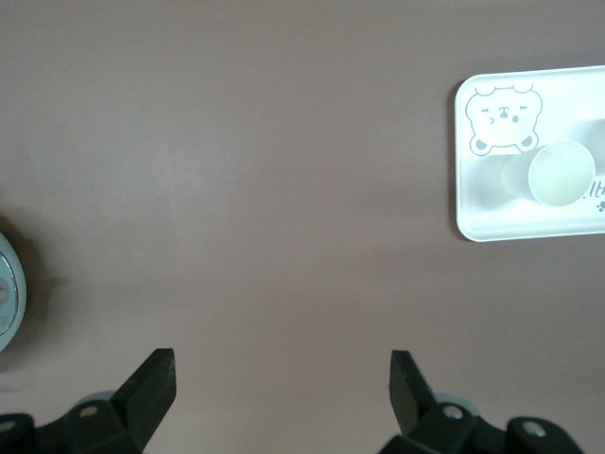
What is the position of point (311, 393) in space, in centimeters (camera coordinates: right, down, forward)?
(0.9, 24.4, 54.7)

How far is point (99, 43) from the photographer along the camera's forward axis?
1.579ft

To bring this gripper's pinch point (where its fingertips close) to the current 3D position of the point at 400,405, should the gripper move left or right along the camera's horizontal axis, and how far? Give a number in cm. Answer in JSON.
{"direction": "right", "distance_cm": 4.5}

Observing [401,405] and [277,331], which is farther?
[277,331]

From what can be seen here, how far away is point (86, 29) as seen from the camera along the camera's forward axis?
479 millimetres

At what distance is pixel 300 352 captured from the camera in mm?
538

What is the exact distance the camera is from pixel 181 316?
0.531 m

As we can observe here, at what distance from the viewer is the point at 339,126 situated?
19.46 inches

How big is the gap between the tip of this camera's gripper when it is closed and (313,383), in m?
0.415

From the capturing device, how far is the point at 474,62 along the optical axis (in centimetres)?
48.3

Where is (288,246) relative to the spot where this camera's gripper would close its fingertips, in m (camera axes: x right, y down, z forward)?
(-0.013, -0.041, 0.352)

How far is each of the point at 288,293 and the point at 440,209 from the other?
244 millimetres

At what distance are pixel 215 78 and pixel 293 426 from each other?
514 millimetres

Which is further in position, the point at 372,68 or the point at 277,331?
the point at 277,331

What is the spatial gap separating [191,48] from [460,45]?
35.6 centimetres

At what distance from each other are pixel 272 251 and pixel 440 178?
0.253 meters

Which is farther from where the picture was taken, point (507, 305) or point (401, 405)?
point (507, 305)

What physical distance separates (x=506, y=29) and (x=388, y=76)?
16.4 cm

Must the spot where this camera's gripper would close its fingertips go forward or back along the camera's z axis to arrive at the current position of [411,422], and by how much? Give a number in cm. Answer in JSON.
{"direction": "back", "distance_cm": 4.7}

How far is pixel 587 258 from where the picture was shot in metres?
0.518

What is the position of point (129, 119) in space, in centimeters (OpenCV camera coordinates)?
(-24.0, -15.1, 49.4)

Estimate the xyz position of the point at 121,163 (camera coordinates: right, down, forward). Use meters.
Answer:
(-0.254, -0.094, 0.502)

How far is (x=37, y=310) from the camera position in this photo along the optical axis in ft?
1.745

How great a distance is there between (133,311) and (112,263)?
0.250 feet

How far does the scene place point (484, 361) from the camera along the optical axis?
0.539m
